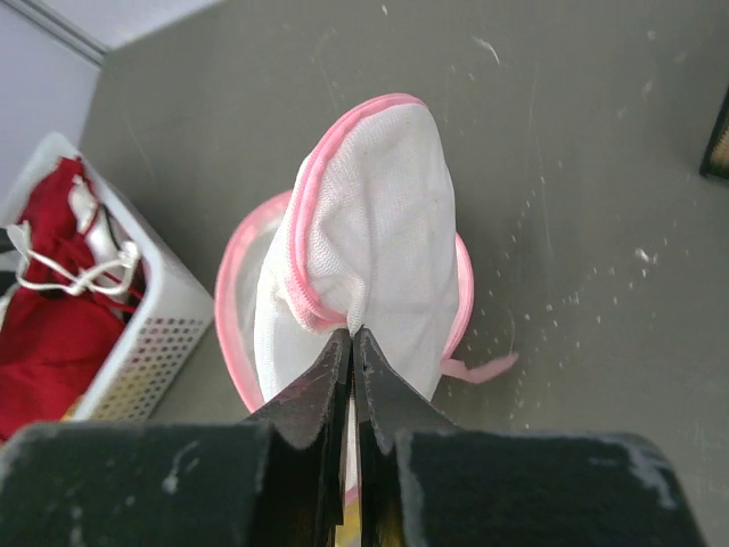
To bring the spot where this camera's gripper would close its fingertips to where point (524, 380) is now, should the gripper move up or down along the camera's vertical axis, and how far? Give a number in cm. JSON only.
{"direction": "down", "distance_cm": 4.9}

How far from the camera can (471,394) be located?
31.5cm

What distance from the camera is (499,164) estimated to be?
0.35 metres

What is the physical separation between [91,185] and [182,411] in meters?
0.24

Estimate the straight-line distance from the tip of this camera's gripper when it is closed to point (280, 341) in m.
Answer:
0.02

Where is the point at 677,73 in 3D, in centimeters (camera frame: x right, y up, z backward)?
(21.4, 13.9, -30.1)

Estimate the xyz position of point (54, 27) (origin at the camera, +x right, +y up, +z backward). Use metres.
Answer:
(-0.511, 0.410, -0.727)

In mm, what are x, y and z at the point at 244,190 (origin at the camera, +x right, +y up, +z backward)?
(-132, 95, -490)

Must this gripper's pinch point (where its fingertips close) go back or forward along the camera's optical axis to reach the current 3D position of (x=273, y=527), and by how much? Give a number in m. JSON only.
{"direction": "back", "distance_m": 0.116}

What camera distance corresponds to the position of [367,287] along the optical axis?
147mm

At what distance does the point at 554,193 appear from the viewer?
0.32m

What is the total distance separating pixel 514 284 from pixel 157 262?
279 mm

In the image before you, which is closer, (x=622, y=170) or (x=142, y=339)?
(x=622, y=170)

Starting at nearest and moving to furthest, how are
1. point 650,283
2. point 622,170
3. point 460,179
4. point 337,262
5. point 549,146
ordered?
point 337,262, point 650,283, point 622,170, point 549,146, point 460,179

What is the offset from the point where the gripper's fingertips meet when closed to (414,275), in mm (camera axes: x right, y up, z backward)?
(23, 21, -21)

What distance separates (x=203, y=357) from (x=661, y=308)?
1.302 feet

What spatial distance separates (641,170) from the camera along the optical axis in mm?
297

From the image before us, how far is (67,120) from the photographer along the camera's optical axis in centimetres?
75.4

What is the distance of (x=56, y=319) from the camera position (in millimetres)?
400

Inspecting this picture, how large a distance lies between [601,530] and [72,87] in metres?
0.96

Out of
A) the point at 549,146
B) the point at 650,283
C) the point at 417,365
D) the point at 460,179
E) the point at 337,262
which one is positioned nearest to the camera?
the point at 337,262

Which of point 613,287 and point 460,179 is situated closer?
point 613,287

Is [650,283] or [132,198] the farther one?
[132,198]

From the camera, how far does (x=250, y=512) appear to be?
1.17 inches

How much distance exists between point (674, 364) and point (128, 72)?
80.6cm

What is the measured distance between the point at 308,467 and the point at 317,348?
10.3cm

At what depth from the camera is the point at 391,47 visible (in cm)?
43.7
